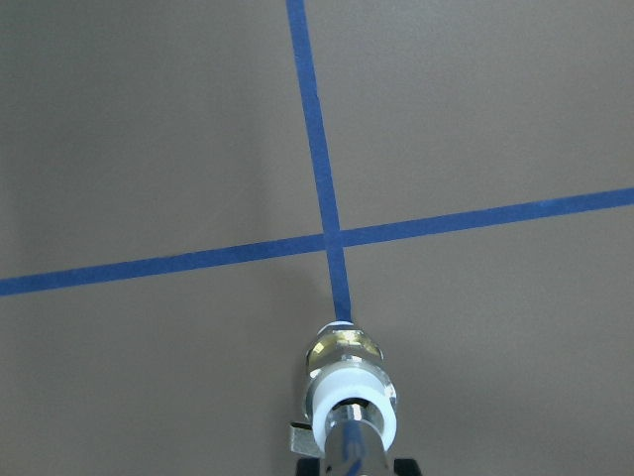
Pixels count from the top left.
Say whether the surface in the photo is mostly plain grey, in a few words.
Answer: Yes, mostly plain grey.
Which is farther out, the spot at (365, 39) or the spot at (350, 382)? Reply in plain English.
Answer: My answer is the spot at (365, 39).
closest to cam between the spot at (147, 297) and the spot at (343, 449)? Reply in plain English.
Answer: The spot at (343, 449).
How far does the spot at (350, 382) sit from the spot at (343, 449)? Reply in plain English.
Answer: Roughly 1.5 in.
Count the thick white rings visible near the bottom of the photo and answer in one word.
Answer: One
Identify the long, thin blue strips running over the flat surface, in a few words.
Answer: Blue tape lines
